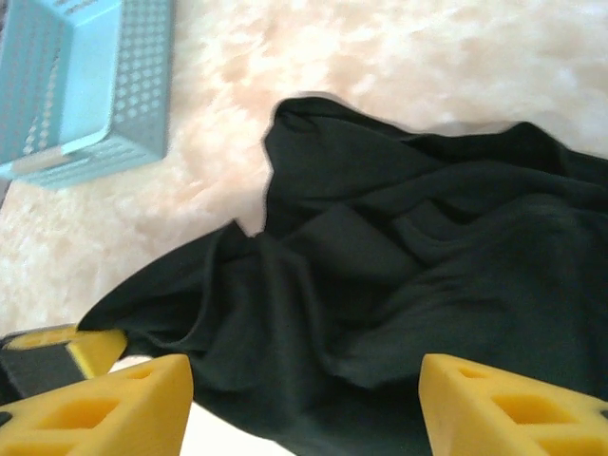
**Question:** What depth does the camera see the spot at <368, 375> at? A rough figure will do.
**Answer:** about 23 centimeters

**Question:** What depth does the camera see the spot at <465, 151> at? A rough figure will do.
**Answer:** about 27 centimeters

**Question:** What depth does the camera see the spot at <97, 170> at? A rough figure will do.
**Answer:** about 43 centimeters

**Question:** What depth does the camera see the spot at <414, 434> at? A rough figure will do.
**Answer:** about 21 centimeters

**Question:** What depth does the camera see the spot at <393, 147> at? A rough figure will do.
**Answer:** about 29 centimeters

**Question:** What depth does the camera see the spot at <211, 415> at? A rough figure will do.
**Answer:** about 33 centimeters

